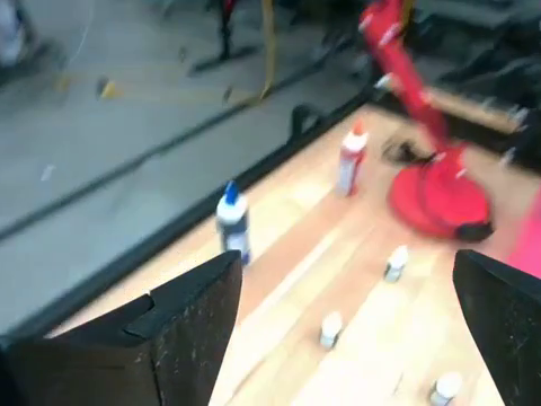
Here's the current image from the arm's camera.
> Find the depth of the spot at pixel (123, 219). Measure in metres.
1.72m
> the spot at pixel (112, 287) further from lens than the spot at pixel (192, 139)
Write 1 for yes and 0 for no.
0
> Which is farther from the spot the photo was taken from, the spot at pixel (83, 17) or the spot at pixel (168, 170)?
The spot at pixel (83, 17)
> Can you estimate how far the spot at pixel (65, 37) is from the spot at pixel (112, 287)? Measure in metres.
3.53m
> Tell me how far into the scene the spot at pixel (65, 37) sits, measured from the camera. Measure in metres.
3.25m
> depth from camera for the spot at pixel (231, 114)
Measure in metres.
2.41m
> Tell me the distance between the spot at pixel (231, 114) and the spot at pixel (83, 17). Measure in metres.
2.23m
